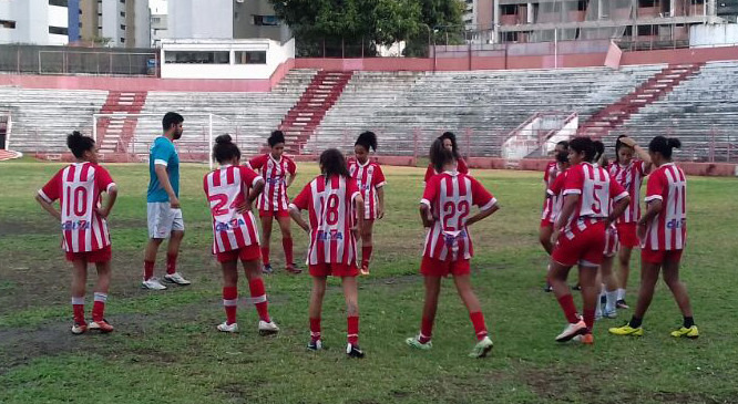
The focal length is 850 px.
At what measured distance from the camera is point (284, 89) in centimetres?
4604

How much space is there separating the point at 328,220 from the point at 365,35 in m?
43.2

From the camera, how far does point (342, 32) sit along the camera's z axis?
1909 inches

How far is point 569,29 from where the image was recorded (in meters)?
57.2

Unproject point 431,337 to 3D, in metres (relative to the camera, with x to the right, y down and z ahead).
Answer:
(0.54, 1.17, 7.40)

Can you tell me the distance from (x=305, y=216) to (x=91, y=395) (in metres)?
11.1

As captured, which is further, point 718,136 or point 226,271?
point 718,136

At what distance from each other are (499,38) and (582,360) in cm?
5215

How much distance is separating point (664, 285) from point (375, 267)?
11.9 feet

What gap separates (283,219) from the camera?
36.3ft

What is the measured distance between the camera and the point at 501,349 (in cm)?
713

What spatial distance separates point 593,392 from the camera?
238 inches

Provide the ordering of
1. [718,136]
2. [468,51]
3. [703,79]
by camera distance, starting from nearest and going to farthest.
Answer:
1. [718,136]
2. [703,79]
3. [468,51]

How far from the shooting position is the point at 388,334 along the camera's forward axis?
7647mm

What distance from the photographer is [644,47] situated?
44.1 meters

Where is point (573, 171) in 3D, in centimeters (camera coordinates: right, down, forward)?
(175, -27, 727)

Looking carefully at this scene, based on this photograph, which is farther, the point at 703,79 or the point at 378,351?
the point at 703,79

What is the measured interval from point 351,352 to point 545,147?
96.7 ft

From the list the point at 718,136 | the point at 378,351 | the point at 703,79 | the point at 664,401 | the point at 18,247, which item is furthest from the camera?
the point at 703,79

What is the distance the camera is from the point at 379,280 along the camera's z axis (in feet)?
34.1

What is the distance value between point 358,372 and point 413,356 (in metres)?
0.62

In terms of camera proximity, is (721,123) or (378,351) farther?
(721,123)

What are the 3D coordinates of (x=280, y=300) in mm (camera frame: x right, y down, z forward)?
(-951, 1064, 9181)
